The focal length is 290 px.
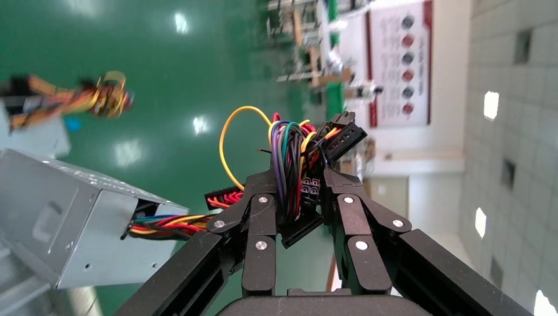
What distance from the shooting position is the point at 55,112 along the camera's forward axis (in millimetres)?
310

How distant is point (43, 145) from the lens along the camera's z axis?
0.313m

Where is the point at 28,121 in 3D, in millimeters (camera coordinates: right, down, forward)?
(-263, -41, 296)

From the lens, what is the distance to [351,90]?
235.05 inches

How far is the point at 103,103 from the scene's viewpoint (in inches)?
15.29

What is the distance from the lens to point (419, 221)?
791.6 centimetres

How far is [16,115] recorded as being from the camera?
0.289 metres

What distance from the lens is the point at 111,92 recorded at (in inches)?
15.89

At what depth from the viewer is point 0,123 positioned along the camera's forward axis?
27.8 cm

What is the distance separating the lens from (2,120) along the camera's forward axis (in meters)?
0.279
